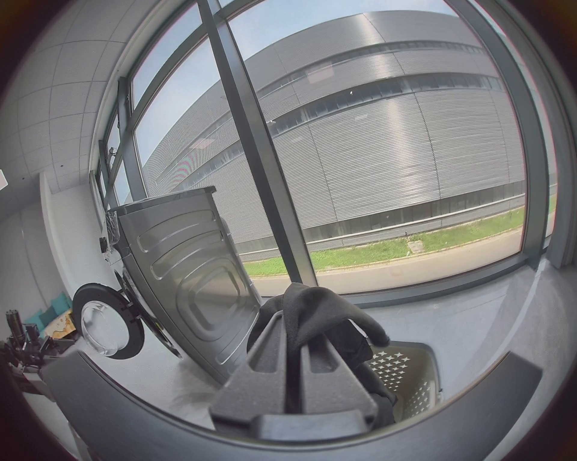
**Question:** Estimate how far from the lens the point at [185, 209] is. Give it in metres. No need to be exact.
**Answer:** 0.46 metres.

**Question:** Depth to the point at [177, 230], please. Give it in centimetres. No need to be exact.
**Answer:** 42 centimetres.

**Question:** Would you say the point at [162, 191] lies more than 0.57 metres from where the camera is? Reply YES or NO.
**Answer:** YES.

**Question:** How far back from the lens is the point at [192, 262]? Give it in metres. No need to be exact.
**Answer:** 0.45 metres.

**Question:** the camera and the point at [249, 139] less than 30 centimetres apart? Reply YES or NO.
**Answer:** NO.

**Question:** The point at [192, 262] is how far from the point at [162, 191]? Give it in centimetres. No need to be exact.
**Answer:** 120 centimetres.

